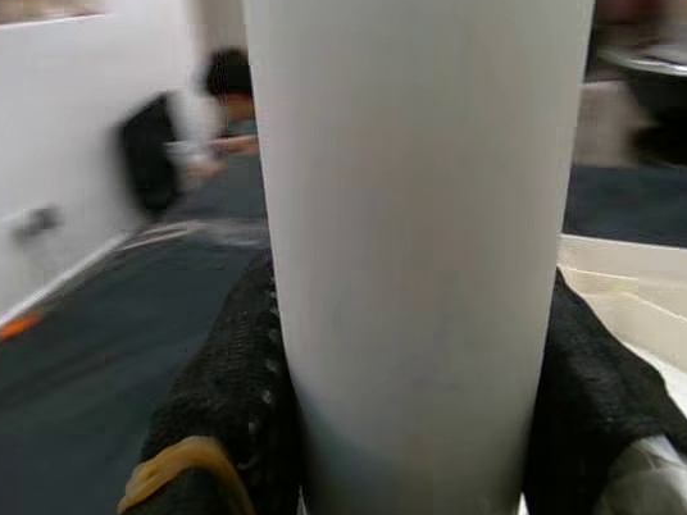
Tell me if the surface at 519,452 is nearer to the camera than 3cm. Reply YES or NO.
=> NO.
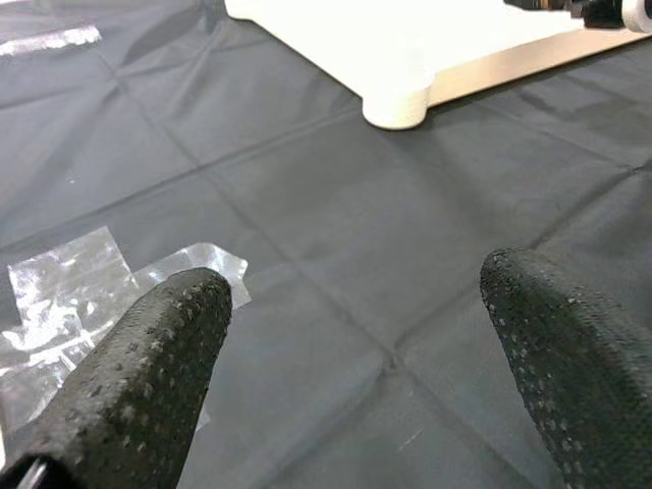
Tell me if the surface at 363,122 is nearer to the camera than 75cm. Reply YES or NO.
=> YES.
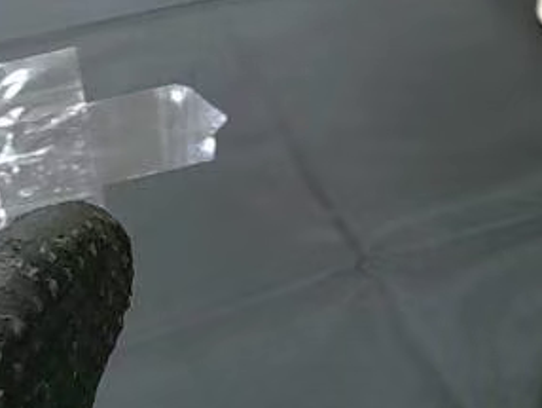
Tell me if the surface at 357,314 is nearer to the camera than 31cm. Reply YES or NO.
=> YES.
